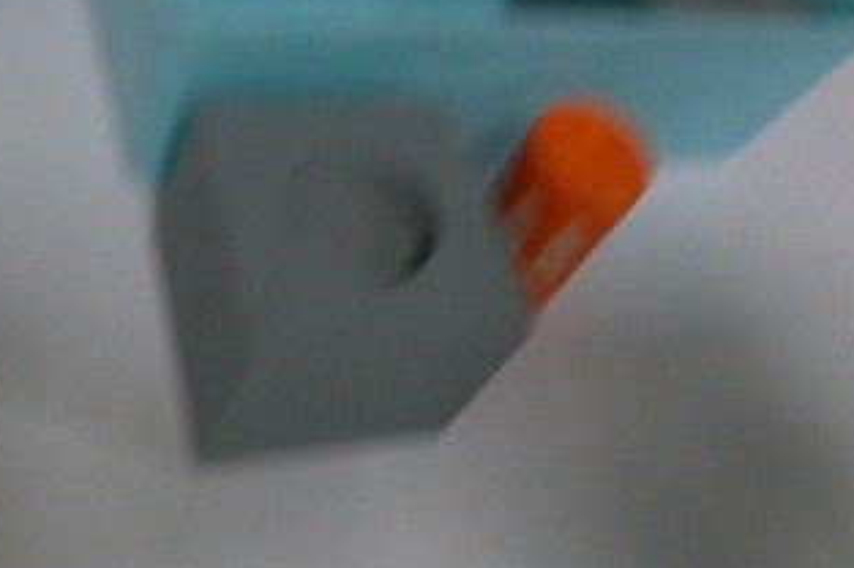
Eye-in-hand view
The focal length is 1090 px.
**Check whether the gray cube at (347, 307) measures more than 270 mm from side to side.**
Nope.

**Farther one, the gray cube at (347, 307) or the orange cylinder at (577, 173)?**
The orange cylinder.

